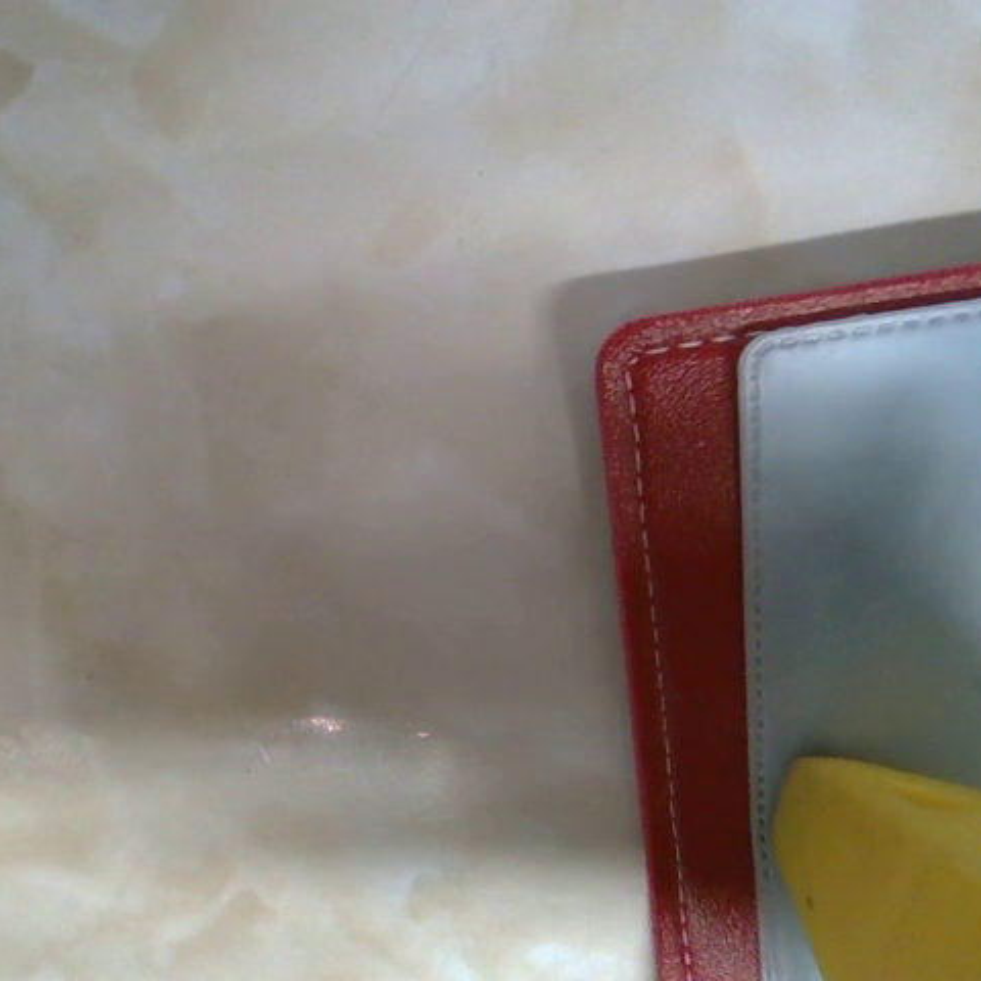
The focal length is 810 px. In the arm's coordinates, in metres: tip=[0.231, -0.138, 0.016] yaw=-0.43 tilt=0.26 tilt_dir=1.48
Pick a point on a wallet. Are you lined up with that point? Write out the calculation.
Wallet: at (685, 428)
Going straight down, the gripper lands at: (387, 755)
Offset right in the image ≈ 0.032 m
Offset up in the image ≈ 0.042 m
Image right, in the arm's axes = (cos(yaw), sin(yaw)) = (cos(-0.43), sin(-0.43)) = (0.909, -0.417)
Image up, in the arm's axes = (-sin(yaw), cos(yaw)) = (0.417, 0.909)
Move = offset right × image right + offset up × image up = 0.032 × (0.909, -0.417) + 0.042 × (0.417, 0.909) = (0.047, 0.025) m
Goal = tip + move = (0.231, -0.138) + (0.047, 0.025) = (0.278, -0.113) m
Length of the move = √(0.047² + 0.025²) = 0.053 m
Lined up (within 0.02 m)? 0.053 ≥ 0.02, so no
